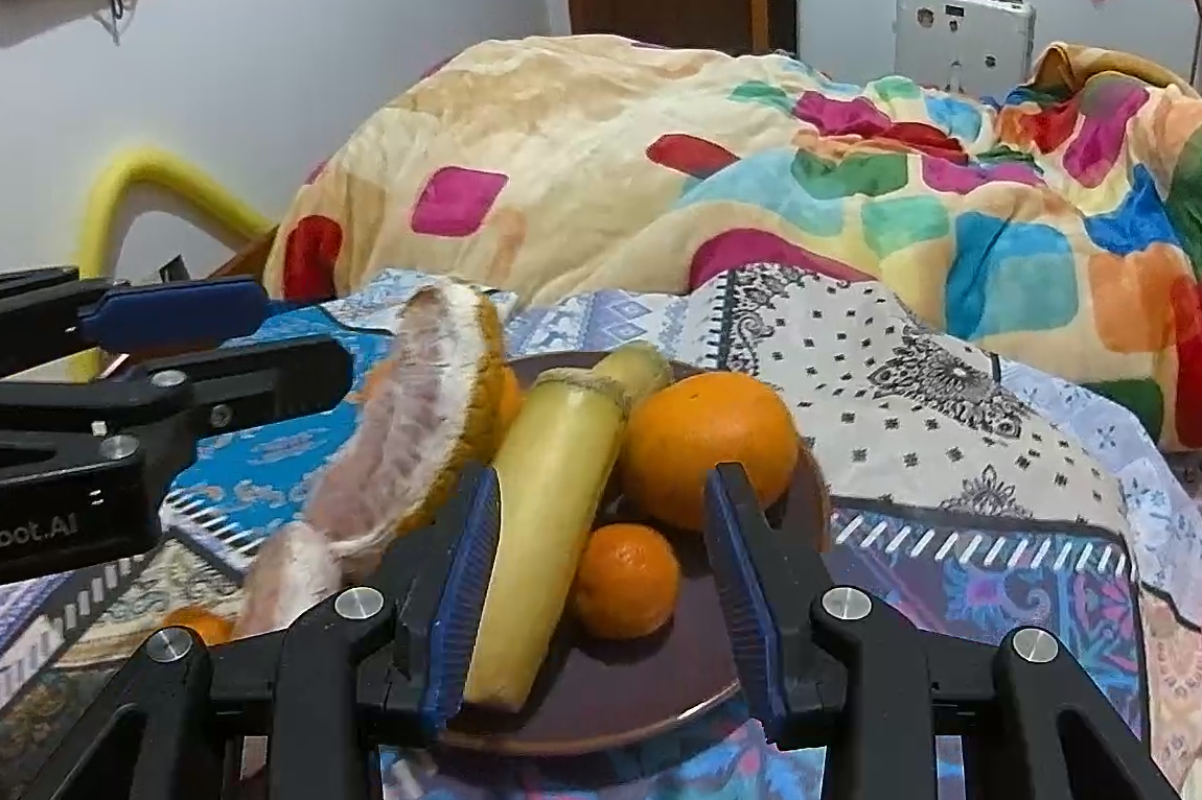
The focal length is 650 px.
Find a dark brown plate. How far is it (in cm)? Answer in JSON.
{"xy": [600, 696], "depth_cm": 16.9}
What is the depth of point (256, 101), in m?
1.32
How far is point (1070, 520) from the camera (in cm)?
19.9
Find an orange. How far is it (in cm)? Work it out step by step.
Position in the image: (704, 423)
Endpoints: (621, 480), (790, 418)
Size in pixels = sqrt((790 - 621)^2 + (480 - 418)^2) = 180 px
Actual size: about 6.2 cm
Distance = focal length * actual size / size in pixels = 650 * 6.2 / 180 = 22.4 cm
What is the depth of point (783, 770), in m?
0.15
